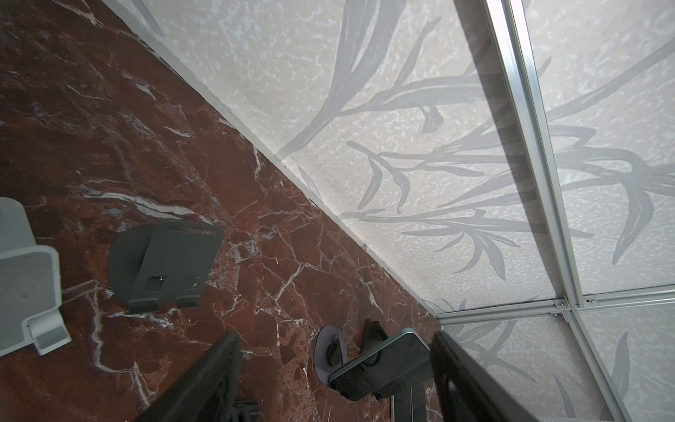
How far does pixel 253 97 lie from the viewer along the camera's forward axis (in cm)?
41.1

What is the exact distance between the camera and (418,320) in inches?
28.01

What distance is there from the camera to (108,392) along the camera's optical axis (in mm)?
204

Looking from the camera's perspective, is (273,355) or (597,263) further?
(597,263)

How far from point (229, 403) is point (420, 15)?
0.40m

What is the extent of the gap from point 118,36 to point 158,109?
0.319ft

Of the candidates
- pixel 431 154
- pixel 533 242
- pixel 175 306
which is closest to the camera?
pixel 175 306

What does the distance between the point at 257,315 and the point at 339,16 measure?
39.6 centimetres

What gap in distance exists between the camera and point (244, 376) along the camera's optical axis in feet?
0.96

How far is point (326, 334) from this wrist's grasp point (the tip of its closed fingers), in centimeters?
35.5

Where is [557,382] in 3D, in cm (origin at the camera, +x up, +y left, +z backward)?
(-43.1, -59.1, -63.2)

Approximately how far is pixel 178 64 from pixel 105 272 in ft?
1.00

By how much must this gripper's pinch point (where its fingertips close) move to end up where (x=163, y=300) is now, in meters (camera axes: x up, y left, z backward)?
(-0.029, 0.163, -0.130)

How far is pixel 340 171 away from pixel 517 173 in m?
0.34

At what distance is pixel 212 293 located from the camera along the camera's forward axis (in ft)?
0.97

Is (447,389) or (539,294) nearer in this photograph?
(447,389)

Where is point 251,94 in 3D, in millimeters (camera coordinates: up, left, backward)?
(187, 146, -408)

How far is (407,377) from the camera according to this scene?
41.5 centimetres

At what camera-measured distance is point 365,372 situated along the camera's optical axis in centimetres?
34.4

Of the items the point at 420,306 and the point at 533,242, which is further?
the point at 420,306

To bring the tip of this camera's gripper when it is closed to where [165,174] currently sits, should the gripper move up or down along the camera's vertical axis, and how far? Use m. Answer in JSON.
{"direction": "up", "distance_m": 0.092}

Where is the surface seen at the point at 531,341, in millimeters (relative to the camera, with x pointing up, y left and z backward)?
(-368, -584, -708)

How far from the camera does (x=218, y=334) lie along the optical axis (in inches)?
11.23

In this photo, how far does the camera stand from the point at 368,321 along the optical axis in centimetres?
52.0

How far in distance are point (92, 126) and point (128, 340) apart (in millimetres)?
212

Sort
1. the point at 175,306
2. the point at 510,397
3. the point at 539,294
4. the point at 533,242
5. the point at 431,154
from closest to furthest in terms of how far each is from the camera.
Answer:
the point at 510,397, the point at 175,306, the point at 431,154, the point at 533,242, the point at 539,294

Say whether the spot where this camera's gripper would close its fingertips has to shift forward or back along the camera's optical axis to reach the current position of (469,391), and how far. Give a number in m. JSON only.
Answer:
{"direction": "back", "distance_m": 0.026}
